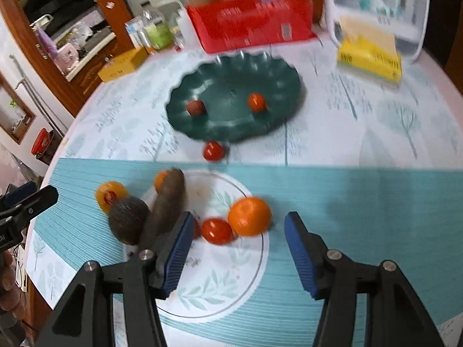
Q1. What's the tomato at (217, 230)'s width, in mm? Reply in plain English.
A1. Side to side, the width of the tomato at (217, 230) is about 34 millimeters.

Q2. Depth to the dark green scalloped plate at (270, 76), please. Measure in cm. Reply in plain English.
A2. The camera is separated from the dark green scalloped plate at (270, 76) by 34.8 centimeters.

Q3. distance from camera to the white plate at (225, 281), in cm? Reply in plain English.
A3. The camera is separated from the white plate at (225, 281) by 19.6 centimeters.

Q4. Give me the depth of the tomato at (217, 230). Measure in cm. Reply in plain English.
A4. The distance between the lens and the tomato at (217, 230) is 20.5 centimeters.

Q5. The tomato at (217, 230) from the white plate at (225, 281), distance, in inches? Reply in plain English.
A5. The actual distance between the tomato at (217, 230) and the white plate at (225, 281) is close to 2.4 inches.

